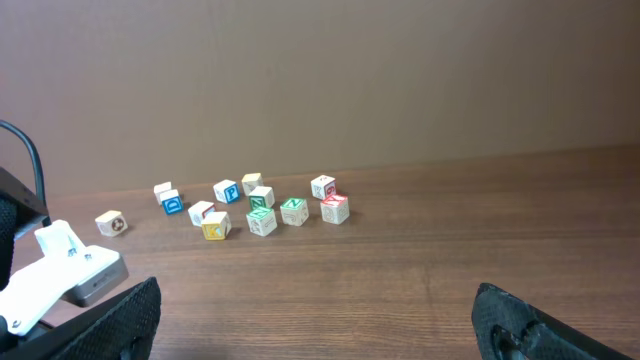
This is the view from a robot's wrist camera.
Is the bird cube @ (294, 210) at a distance of less than 0.2 m from the tips of the gripper fingers? No
Need the left-right offset of the large white cube @ (334, 205) wrt the fingertips. Use meters. Number only. Count left as positive. -0.023
